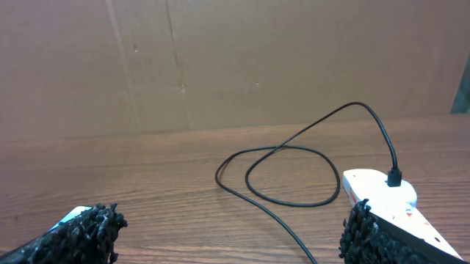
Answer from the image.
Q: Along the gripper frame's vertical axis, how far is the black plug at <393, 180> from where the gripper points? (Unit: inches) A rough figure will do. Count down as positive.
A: 4
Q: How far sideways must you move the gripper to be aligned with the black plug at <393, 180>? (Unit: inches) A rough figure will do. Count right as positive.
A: 8
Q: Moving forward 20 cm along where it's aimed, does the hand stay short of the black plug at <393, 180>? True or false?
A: False.
